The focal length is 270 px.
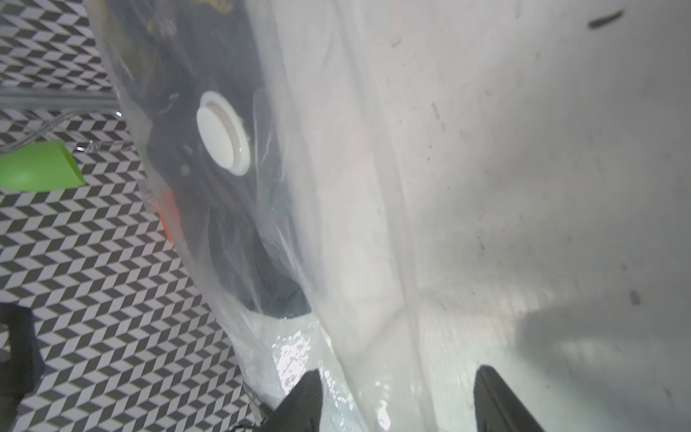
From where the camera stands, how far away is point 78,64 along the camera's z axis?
2.008 feet

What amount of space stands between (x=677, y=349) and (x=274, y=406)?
342mm

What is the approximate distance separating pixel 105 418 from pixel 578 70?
921 mm

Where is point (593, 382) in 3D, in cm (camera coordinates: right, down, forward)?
(6.8, 4.2, 6.9)

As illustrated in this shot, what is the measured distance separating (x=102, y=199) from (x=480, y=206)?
0.853 metres

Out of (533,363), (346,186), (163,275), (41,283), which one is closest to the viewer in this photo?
(533,363)

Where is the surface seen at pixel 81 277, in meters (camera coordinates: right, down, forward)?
(-0.577, 0.126, 0.639)

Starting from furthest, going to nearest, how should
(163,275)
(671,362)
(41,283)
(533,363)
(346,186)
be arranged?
(163,275), (41,283), (346,186), (533,363), (671,362)

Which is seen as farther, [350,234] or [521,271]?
[350,234]

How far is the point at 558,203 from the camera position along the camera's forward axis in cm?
6.7

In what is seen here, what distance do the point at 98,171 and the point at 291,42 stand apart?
77.5cm

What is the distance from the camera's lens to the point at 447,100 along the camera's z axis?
0.280 ft

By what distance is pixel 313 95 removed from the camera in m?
0.136

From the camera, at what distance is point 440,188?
0.308 ft

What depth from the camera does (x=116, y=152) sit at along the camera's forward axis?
2.310 feet

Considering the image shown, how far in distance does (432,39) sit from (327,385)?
0.209 metres

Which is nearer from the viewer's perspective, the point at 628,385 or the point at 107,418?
the point at 628,385

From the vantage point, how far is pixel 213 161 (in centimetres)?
22.5

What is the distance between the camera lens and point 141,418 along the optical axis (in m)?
0.665

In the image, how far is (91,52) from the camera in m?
0.606

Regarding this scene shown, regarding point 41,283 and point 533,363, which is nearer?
point 533,363

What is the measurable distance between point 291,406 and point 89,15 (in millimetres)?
434

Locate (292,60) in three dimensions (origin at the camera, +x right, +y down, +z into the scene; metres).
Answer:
(-0.026, -0.073, 0.140)
